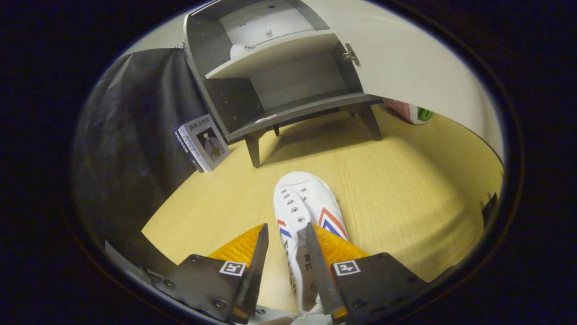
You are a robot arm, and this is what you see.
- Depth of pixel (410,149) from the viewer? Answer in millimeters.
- 249 mm
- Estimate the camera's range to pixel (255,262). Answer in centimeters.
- 7.6 cm
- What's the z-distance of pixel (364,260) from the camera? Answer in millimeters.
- 65 mm
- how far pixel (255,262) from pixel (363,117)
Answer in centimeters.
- 37.6 cm
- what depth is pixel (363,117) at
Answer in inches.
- 12.3 in
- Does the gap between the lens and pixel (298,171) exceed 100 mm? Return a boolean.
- true
